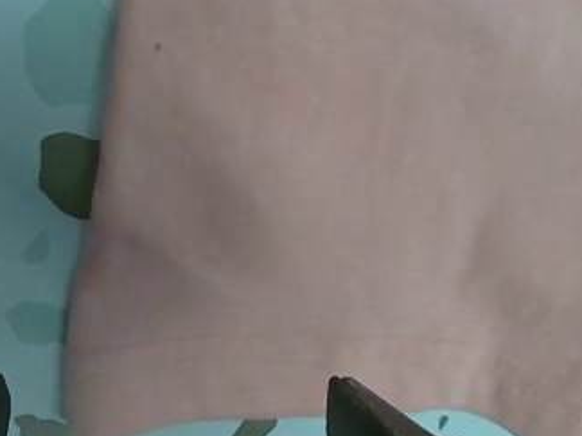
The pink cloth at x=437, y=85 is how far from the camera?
Somewhere near 16.9 centimetres.
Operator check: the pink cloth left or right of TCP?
It's right for the pink cloth.
